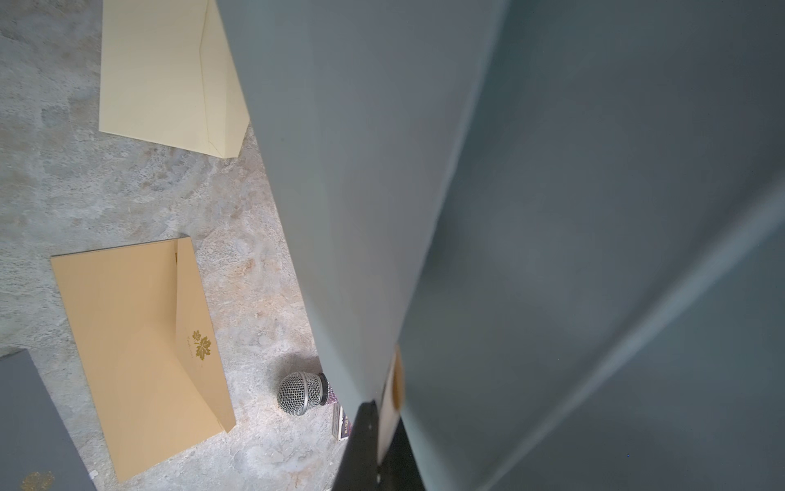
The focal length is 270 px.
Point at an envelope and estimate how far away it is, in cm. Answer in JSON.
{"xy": [132, 292], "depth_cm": 28.0}
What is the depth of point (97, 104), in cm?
26.6
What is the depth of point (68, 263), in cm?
25.4
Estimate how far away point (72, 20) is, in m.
0.256
